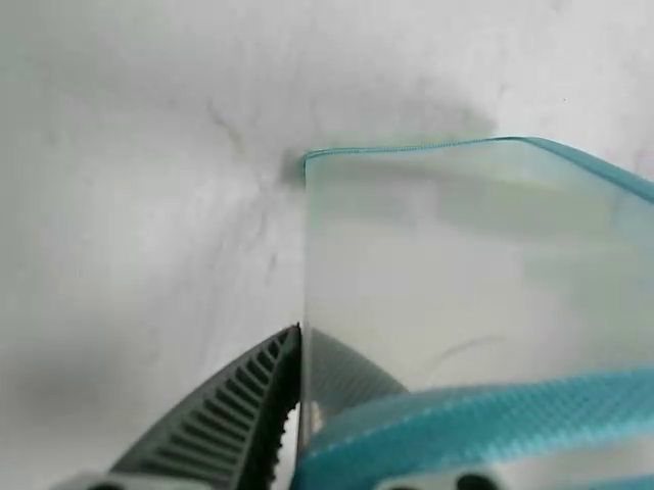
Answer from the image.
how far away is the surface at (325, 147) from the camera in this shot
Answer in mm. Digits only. 256
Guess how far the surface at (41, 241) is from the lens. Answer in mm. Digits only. 259
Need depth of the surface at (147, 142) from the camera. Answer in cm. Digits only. 25.5
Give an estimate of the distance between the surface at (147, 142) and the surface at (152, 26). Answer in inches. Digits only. 2.4
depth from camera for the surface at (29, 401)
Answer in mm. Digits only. 268
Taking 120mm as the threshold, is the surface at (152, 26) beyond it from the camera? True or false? True.
